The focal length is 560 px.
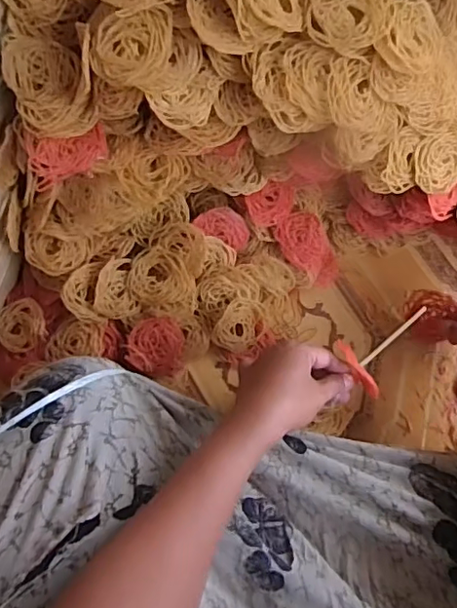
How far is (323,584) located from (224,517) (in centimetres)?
10.8

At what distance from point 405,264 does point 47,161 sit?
39.9cm

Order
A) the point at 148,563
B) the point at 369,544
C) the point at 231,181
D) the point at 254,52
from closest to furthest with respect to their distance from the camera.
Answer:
the point at 148,563, the point at 254,52, the point at 369,544, the point at 231,181

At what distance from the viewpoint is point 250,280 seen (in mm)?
580

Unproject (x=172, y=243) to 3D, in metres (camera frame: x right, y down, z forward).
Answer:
(-0.056, -0.062, 0.563)

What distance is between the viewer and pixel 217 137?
1.538 feet

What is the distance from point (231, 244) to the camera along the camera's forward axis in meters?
0.574

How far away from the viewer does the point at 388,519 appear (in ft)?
1.557

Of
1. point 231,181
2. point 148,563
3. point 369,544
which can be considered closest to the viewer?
point 148,563

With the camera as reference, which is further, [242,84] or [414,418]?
[414,418]

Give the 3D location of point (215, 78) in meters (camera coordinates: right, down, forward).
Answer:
(-0.010, -0.181, 0.442)

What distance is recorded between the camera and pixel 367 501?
0.478m

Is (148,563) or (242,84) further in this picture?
(242,84)

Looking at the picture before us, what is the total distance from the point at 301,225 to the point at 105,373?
0.824 ft

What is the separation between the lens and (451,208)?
553mm

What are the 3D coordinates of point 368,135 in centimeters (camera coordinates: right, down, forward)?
(11.9, -14.3, 47.0)

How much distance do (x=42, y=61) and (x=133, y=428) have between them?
31.1 cm

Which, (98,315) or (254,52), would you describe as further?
(98,315)

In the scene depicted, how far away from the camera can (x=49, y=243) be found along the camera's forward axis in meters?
0.566

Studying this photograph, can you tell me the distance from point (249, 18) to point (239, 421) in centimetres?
30.4

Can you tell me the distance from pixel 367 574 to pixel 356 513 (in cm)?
4.8

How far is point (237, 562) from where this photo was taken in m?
0.449

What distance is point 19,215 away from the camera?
557mm
